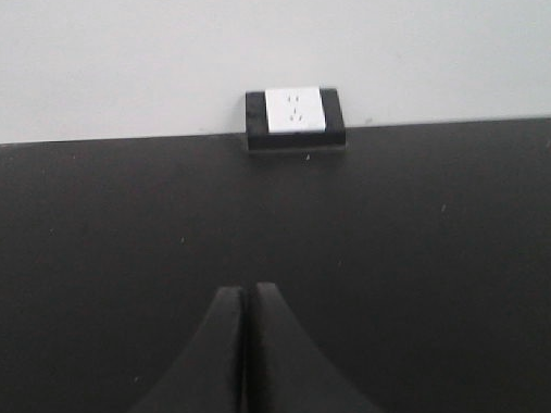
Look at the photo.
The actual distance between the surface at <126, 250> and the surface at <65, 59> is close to 15.8 inches.
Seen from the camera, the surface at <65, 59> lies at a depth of 31.6 inches.
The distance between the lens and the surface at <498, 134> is 33.4 inches.
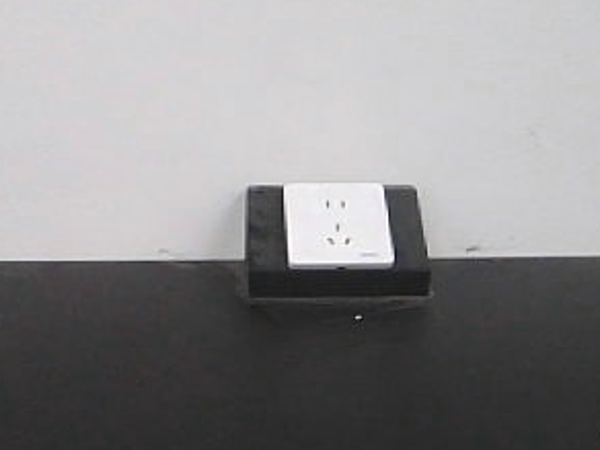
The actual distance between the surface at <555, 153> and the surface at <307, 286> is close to 9.9 inches.
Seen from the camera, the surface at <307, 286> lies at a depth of 31.9 inches.
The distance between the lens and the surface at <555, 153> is 34.9 inches.
